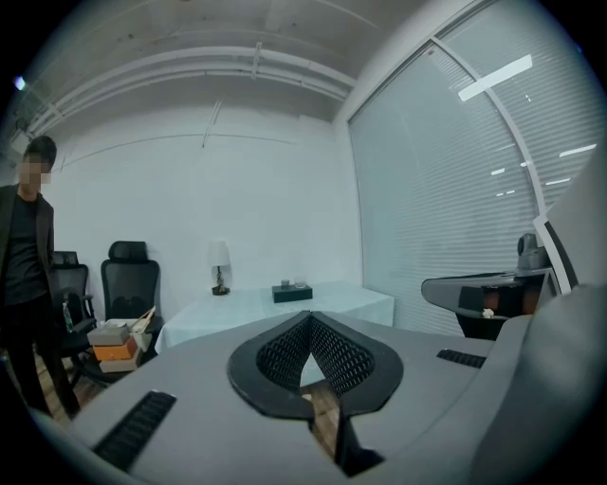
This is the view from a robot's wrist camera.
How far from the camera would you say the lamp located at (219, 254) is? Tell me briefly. I'd estimate 89.2 cm.
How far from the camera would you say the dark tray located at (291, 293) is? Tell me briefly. I'd estimate 83.2 cm.
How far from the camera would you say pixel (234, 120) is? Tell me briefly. I'd estimate 108.0 cm.
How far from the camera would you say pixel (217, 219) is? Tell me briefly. I'd estimate 101.0 cm.
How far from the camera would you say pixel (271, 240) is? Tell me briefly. I'd estimate 115.3 cm.
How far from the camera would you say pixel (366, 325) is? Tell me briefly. I'd estimate 8.1 cm.
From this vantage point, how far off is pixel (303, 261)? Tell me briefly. Depth: 123.6 cm.
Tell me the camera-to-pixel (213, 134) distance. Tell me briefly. Around 100.8 cm.
